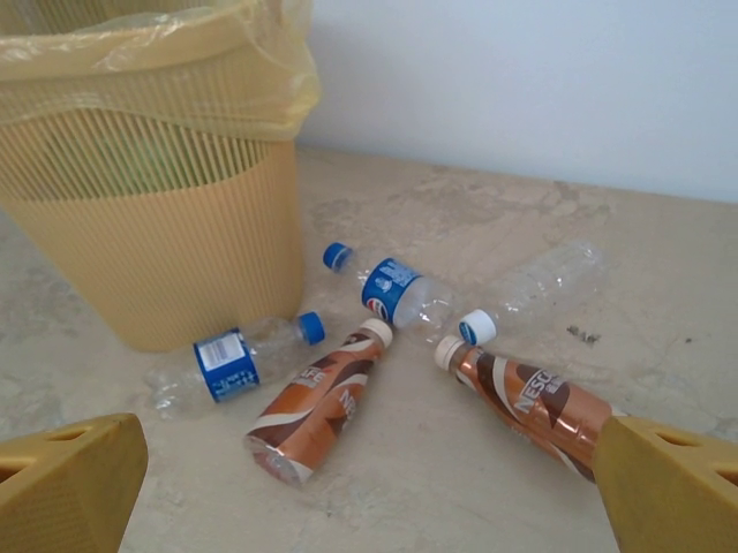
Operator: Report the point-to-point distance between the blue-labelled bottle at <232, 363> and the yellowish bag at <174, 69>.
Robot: Best guess: 23.2 cm.
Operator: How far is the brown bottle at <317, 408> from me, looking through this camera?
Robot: It's about 34.4 cm away.
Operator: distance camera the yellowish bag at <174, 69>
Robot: It's about 24.3 cm away.
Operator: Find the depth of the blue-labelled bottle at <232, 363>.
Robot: About 38.2 cm.
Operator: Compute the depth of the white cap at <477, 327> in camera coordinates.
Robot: Looks like 41.0 cm.
